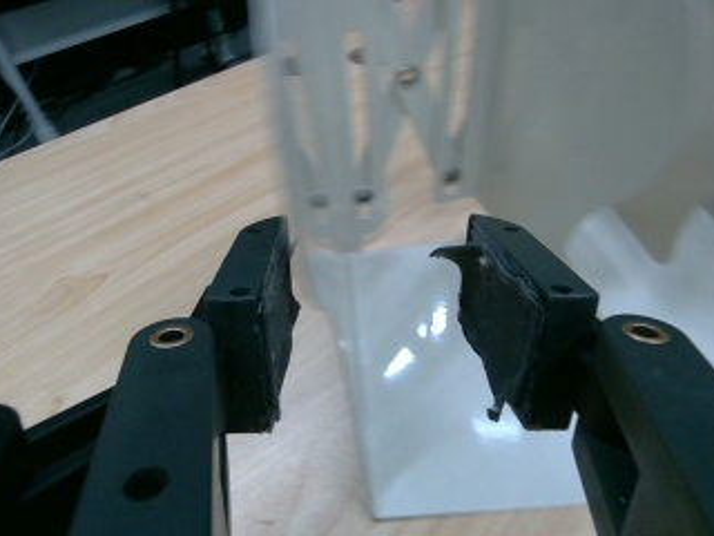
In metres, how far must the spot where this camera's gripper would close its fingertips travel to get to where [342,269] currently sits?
0.145

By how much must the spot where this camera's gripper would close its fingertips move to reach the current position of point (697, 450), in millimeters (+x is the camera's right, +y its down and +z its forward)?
(30, 13, -59)

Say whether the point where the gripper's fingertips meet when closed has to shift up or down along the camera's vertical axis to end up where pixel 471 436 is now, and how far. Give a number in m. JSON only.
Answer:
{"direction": "down", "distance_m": 0.060}

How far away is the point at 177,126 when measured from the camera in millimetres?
375

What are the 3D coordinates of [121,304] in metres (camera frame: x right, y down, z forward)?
(-0.123, 0.019, 0.248)

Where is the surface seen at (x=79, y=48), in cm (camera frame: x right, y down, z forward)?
(-100.8, -79.7, 170.8)

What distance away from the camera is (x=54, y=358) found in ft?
0.747

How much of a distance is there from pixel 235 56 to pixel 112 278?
181.8 cm

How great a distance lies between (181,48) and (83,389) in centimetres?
191.2

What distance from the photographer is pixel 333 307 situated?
0.786 feet

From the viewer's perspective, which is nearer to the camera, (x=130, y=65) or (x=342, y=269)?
(x=342, y=269)

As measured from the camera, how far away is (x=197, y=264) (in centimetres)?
26.6

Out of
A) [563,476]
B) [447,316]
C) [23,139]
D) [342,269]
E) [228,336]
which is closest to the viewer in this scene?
[228,336]

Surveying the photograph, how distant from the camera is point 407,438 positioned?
19.2cm

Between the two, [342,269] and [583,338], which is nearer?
[583,338]

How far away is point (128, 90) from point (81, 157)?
1.742 meters

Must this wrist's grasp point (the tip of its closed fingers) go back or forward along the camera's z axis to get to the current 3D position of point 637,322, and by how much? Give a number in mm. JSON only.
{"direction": "back", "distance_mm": 36}

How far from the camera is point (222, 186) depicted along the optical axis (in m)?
0.315

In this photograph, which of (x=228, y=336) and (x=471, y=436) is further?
(x=471, y=436)

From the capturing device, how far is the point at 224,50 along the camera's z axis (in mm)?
1833

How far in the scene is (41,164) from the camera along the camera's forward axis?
348 millimetres

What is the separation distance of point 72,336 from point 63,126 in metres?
1.784

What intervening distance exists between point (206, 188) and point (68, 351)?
0.434 ft

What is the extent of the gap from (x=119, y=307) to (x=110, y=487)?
0.222 meters

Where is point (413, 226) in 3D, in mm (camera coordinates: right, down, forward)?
(32, -24, 277)

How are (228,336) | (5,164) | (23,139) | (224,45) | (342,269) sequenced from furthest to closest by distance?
(224,45)
(23,139)
(5,164)
(342,269)
(228,336)

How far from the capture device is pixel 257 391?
81 mm
